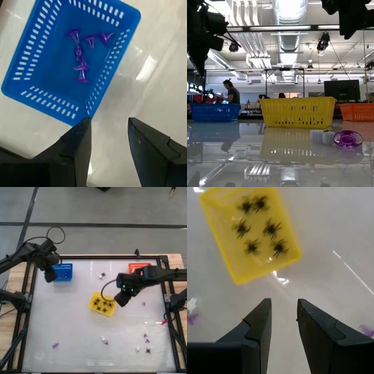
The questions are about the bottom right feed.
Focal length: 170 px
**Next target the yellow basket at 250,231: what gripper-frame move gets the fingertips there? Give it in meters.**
Estimate: 0.050 m to the left, 0.031 m up and 0.216 m forward.

